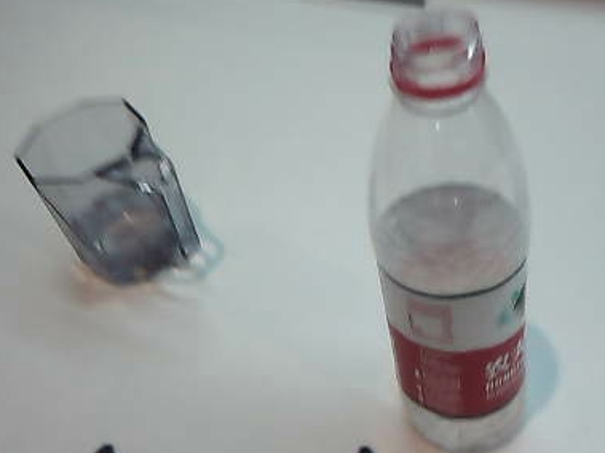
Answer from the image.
Input: Can you tell how much farther the camera is from point 532,58 than from point 139,332 (cm)?
Output: 11.3cm
Input: How far is point 254,55 from where the picture was taken (cm)?
Output: 67.3cm
Input: What depth does the camera see point 350,386 at (cm)?
Output: 41.6cm
